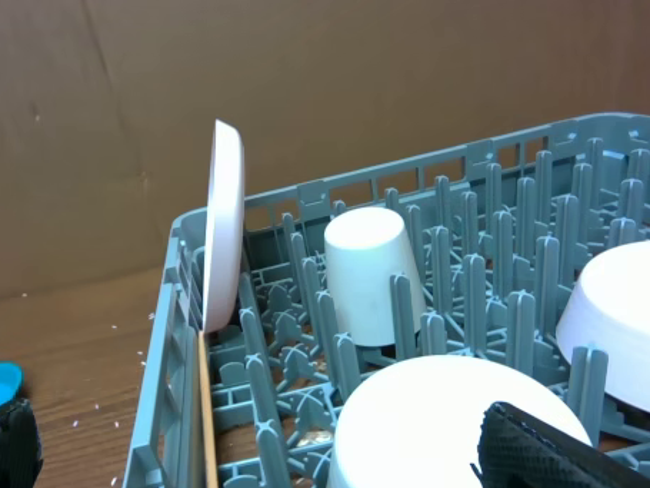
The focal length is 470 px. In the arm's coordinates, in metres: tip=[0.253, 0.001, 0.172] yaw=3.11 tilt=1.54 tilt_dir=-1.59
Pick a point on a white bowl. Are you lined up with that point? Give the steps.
White bowl: pixel (640, 314)
Going straight down, the gripper lands: below the image
Offset right in the image ~ 0.174 m
Offset up in the image ~ 0.126 m
Image right, in the arm's axes = (cos(yaw), sin(yaw)) = (cos(3.11), sin(3.11)) = (-1.000, 0.032)
Image up, in the arm's axes = (-sin(yaw), cos(yaw)) = (-0.032, -1.000)
Move = offset right * image right + offset up * image up = 0.174 * (-1.000, 0.032) + 0.126 * (-0.032, -1.000) = (-0.178, -0.120) m
New position = tip + move = (0.253, 0.001) + (-0.178, -0.120) = (0.075, -0.119) m
Length of the move = sqrt((-0.178)**2 + (-0.120)**2) = 0.215 m
Lined up (within 0.02 m)? 0.215 >= 0.02, so no
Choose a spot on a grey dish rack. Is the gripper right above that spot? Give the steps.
Grey dish rack: pixel (297, 364)
Going straight down, the gripper lands: below the image
Offset right in the image ~ -0.007 m
Offset up in the image ~ 0.214 m
Image right, in the arm's axes = (cos(yaw), sin(yaw)) = (cos(3.11), sin(3.11)) = (-1.000, 0.032)
Image up, in the arm's axes = (-sin(yaw), cos(yaw)) = (-0.032, -1.000)
Move = offset right * image right + offset up * image up = -0.007 * (-1.000, 0.032) + 0.214 * (-0.032, -1.000) = (0.000, -0.214) m
New position = tip + move = (0.253, 0.001) + (0.000, -0.214) = (0.253, -0.213) m
Length of the move = sqrt(0.000**2 + (-0.214)**2) = 0.214 m
Lined up (within 0.02 m)? 0.214 >= 0.02, so no
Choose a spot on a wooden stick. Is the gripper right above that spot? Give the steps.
Wooden stick: pixel (202, 345)
Going straight down, the gripper lands: below the image
Offset right in the image ~ -0.077 m
Offset up in the image ~ 0.225 m
Image right, in the arm's axes = (cos(yaw), sin(yaw)) = (cos(3.11), sin(3.11)) = (-1.000, 0.032)
Image up, in the arm's axes = (-sin(yaw), cos(yaw)) = (-0.032, -1.000)
Move = offset right * image right + offset up * image up = -0.077 * (-1.000, 0.032) + 0.225 * (-0.032, -1.000) = (0.070, -0.227) m
New position = tip + move = (0.253, 0.001) + (0.070, -0.227) = (0.323, -0.226) m
Length of the move = sqrt(0.070**2 + (-0.227)**2) = 0.238 m
Lined up (within 0.02 m)? 0.238 >= 0.02, so no
